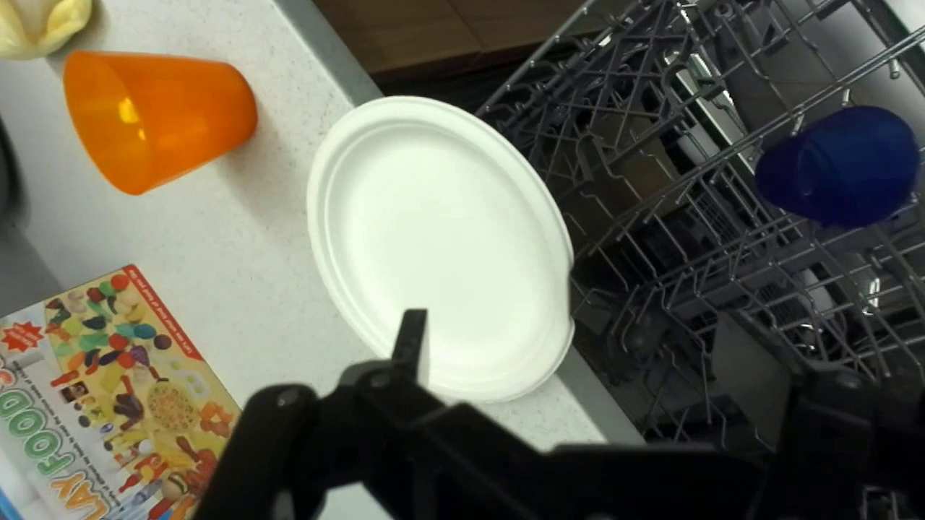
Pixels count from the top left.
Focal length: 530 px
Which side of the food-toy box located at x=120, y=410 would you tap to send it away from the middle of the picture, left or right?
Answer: right
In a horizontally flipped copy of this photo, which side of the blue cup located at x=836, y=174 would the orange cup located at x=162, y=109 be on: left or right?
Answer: right
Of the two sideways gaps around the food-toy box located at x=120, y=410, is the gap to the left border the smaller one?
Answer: yes
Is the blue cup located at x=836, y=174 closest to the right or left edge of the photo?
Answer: right
